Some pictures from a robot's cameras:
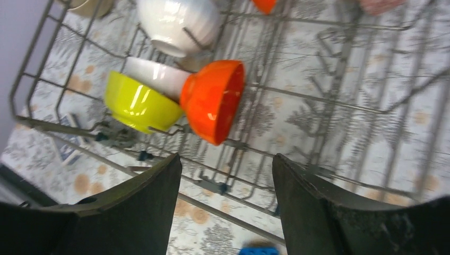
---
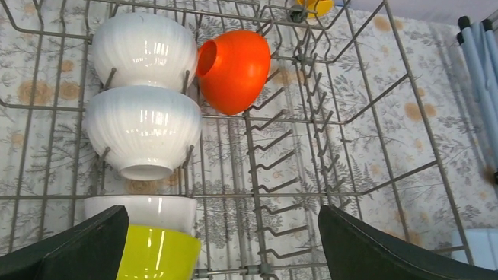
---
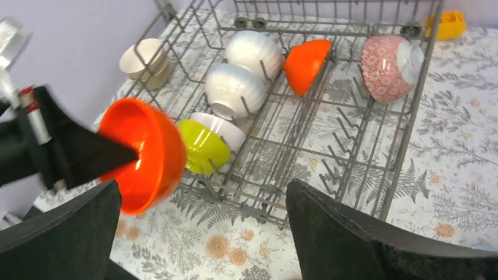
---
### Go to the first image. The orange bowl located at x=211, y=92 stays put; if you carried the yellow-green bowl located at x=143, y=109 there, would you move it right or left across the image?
Right.

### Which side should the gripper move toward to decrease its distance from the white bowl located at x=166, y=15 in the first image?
Left.

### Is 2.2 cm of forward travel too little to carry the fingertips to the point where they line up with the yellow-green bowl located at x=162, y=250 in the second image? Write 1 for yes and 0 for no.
1

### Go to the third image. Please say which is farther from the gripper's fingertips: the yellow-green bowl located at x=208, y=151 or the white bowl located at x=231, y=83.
The white bowl.

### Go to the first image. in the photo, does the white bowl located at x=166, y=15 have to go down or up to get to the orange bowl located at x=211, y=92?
Down.

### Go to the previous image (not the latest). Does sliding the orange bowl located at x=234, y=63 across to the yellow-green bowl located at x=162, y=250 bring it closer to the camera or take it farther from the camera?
Closer.

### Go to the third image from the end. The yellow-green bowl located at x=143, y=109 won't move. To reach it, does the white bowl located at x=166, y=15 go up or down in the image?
Down.

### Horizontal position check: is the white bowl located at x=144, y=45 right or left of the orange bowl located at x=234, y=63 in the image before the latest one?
Left.

